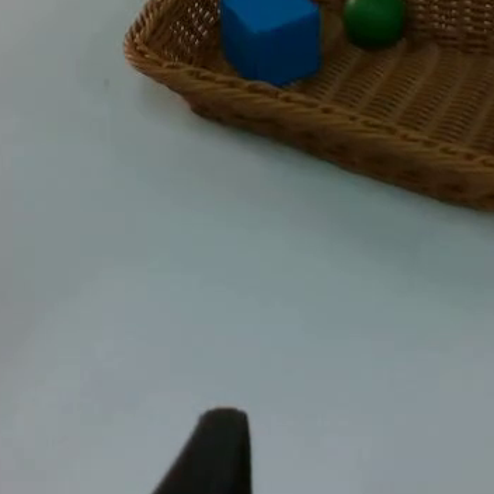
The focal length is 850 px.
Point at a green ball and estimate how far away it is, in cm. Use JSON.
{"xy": [374, 7], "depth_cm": 58.6}
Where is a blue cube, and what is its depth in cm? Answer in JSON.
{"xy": [268, 21], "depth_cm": 54.2}
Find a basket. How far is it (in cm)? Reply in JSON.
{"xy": [473, 114], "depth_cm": 56.3}
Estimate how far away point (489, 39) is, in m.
0.598
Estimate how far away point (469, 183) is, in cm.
48.7
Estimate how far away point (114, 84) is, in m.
0.604
